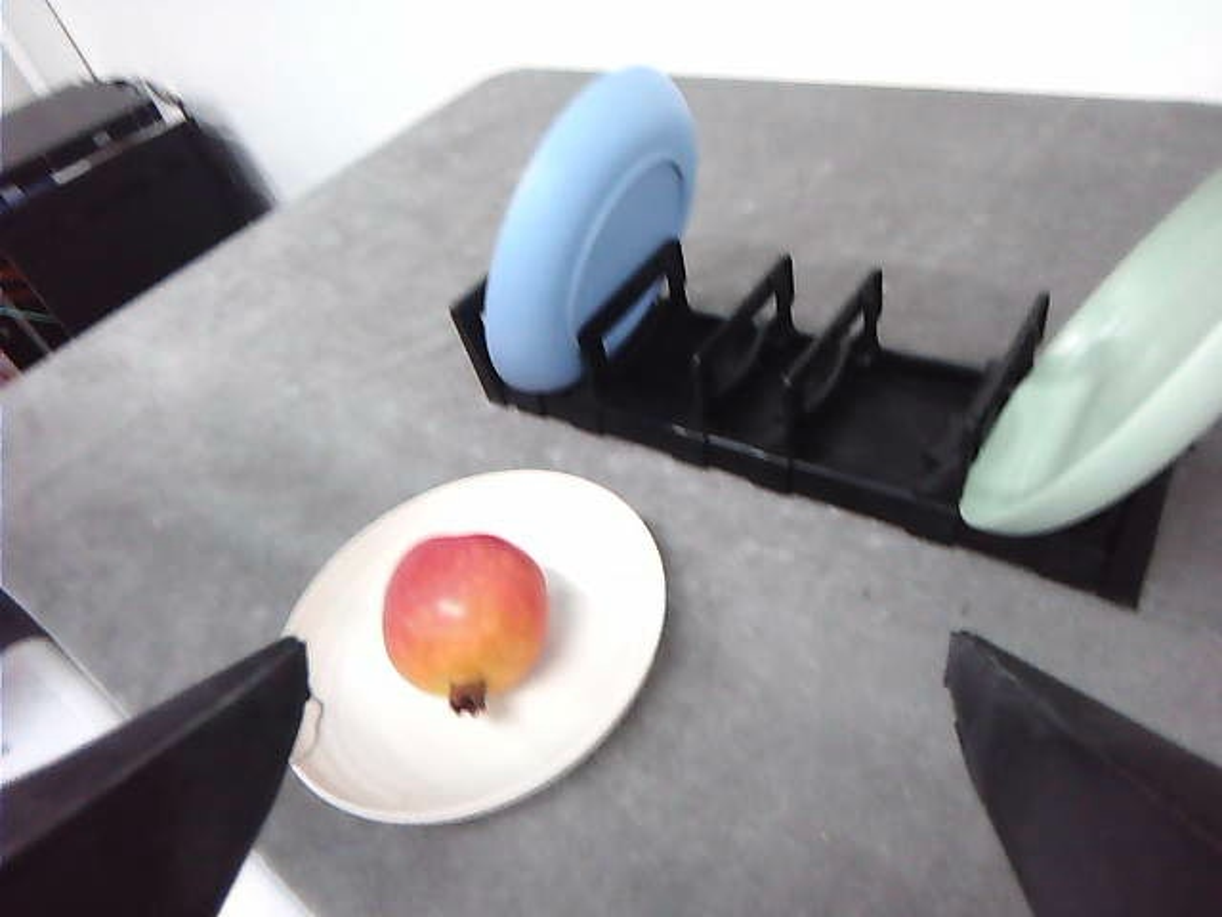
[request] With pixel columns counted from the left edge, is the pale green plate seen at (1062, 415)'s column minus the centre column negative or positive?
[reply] positive
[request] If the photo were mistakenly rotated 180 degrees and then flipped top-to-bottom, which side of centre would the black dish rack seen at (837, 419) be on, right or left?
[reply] left
